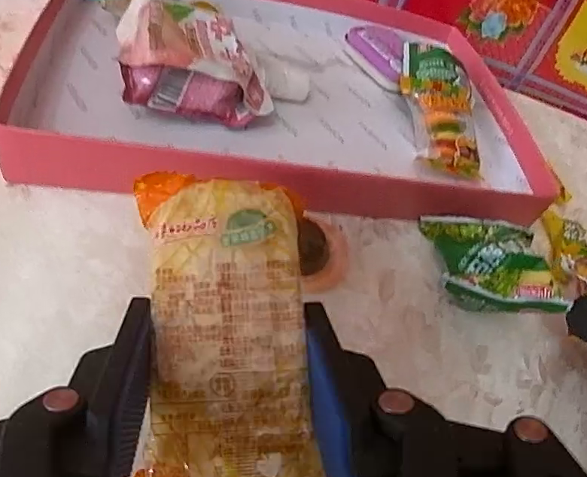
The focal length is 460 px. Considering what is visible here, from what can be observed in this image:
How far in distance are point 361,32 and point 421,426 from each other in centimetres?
27.3

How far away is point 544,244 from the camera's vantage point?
0.251m

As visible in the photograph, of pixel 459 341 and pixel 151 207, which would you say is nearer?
pixel 151 207

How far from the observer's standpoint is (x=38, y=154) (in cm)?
15.3

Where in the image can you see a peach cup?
(320, 251)

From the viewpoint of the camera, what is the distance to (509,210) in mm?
225

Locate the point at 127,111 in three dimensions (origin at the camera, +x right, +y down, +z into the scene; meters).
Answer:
(-0.079, -0.061, 0.205)

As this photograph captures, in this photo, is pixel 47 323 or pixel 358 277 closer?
pixel 47 323

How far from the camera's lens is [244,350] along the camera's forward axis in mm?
107

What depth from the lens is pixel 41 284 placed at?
0.148 m

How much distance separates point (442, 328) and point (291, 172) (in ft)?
0.310

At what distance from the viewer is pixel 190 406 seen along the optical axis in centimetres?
10.2

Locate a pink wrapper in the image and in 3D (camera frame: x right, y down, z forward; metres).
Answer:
(188, 56), at (-0.045, -0.081, 0.190)

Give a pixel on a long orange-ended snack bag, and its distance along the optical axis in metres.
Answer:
(231, 357), 0.106 metres

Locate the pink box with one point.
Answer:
(241, 170)

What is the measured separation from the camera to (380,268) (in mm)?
201

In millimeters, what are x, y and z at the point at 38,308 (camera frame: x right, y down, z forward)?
(-88, 27, 143)

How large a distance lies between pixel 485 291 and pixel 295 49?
0.634ft

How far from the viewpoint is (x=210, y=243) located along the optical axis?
0.118 metres

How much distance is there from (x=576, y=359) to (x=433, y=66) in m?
0.186
